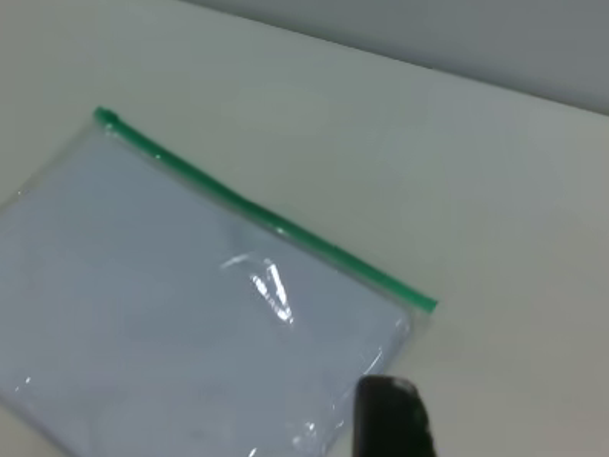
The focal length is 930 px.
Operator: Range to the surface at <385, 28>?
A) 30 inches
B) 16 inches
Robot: A)
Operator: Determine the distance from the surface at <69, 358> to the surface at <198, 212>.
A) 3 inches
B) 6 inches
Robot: B)
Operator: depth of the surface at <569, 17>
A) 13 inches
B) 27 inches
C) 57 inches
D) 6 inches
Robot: B)
